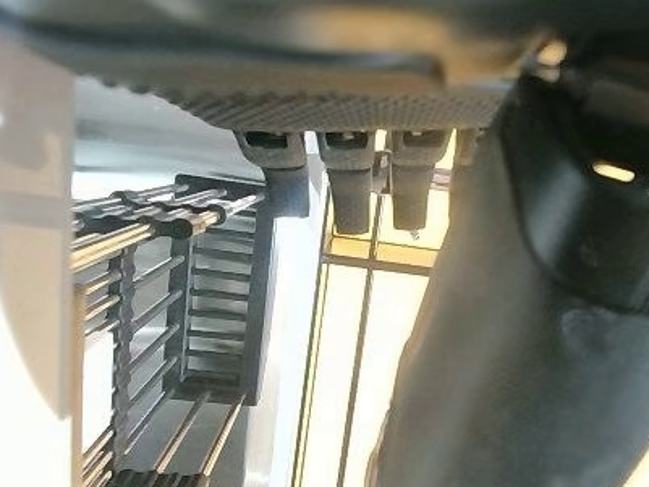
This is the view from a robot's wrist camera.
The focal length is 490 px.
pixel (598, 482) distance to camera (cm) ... 5.4
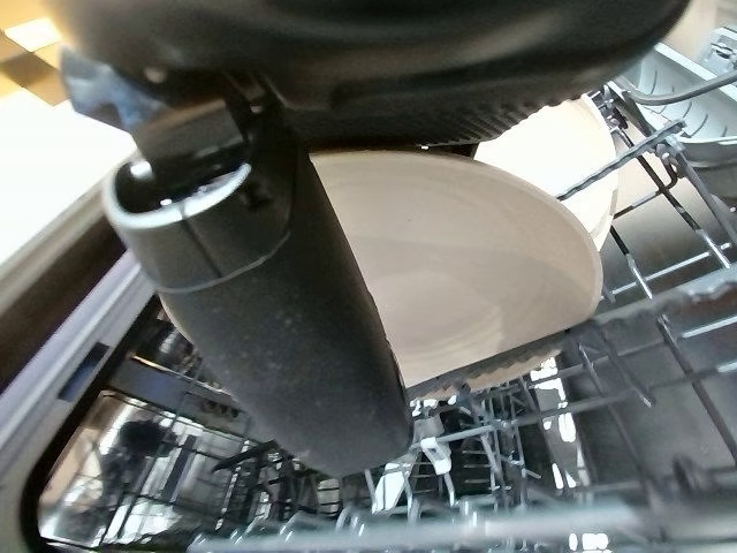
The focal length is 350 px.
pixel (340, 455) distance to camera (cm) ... 9.1
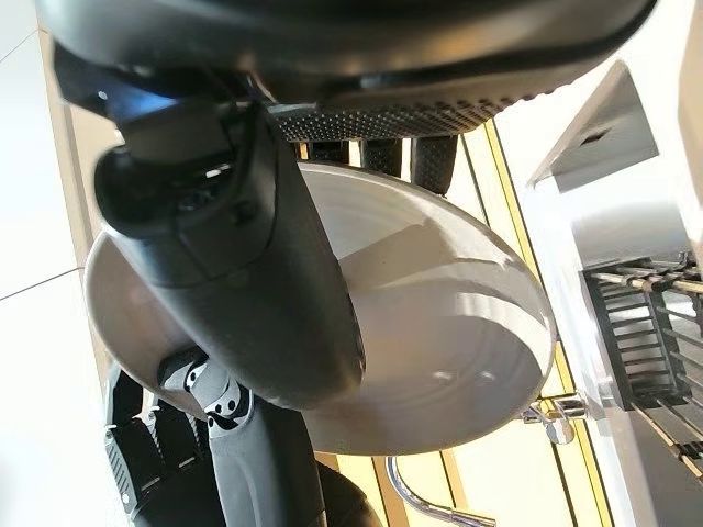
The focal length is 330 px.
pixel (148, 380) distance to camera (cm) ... 15.6
